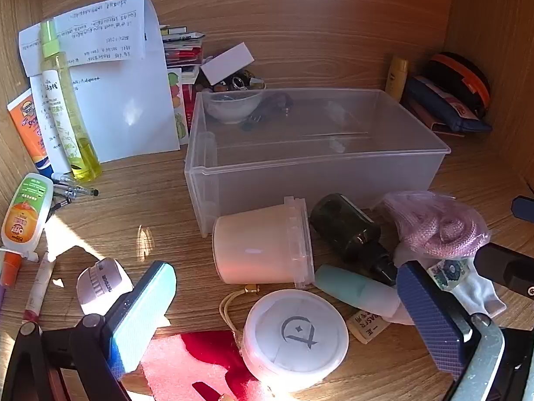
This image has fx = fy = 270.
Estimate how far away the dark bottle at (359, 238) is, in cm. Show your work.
Actual span ≈ 3.9 cm
Edges: (340, 258), (375, 223)
Apparent span = sqrt((375 - 340)^2 + (258 - 223)^2) = 49 px
Distance from the camera = focal length * actual span / apparent span = 270 * 3.9 / 49 = 21.5 cm
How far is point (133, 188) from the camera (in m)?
0.282
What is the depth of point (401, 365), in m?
0.152
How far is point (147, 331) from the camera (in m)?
0.076
